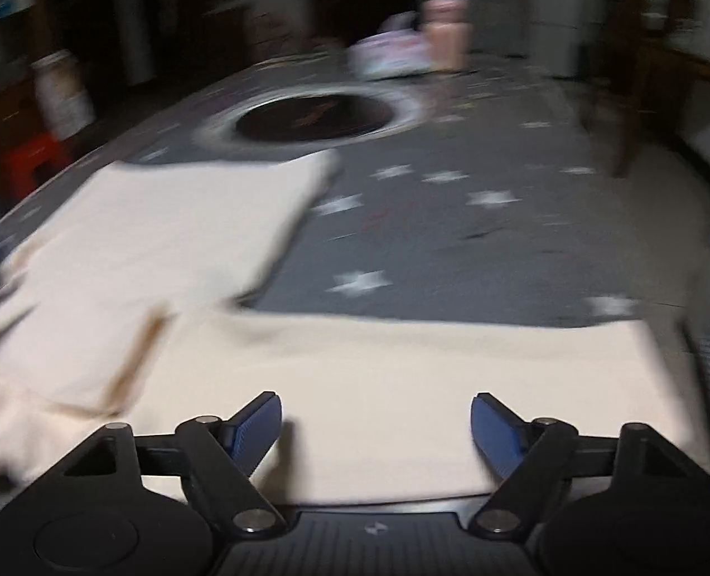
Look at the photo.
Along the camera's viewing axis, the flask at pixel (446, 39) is 65.4 cm out.
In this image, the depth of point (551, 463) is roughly 7.0 cm.
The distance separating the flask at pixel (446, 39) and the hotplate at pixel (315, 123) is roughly 37.1 cm.
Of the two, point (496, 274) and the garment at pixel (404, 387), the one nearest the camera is the garment at pixel (404, 387).
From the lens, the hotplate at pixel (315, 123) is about 49.0 cm away.
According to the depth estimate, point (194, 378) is 18.8 cm from the camera.
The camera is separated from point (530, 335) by 19.0 cm.
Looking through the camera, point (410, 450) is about 15.7 cm away.
